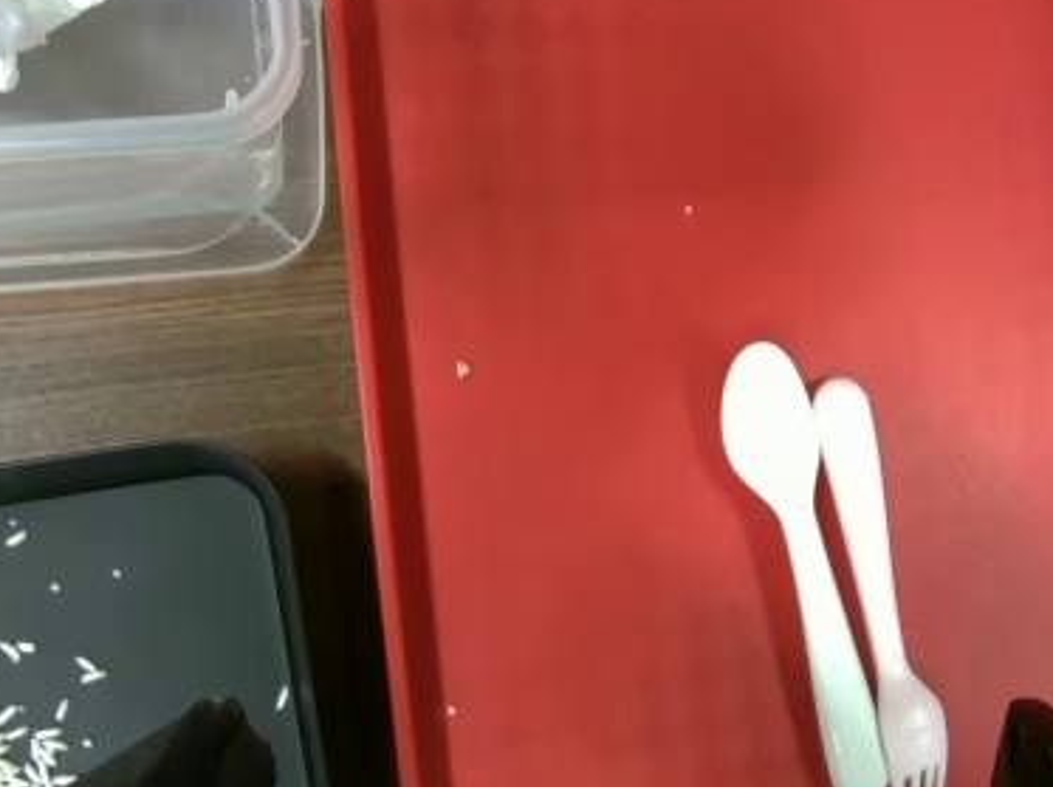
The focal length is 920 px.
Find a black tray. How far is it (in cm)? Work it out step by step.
Position in the image: (153, 520)
Opposite edges: (31, 724), (227, 455)
Apparent size = sqrt((227 - 31)**2 + (724 - 455)**2) = 333 px
Physical size ~ 8.8 cm
Depth = focal length * physical size / apparent size = 920 * 8.8 / 333 = 24.3 cm
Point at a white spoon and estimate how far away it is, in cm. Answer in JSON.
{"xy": [766, 410], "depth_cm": 29.7}
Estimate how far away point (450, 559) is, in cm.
27.8
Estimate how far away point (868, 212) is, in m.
0.321
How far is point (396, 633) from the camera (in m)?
0.260
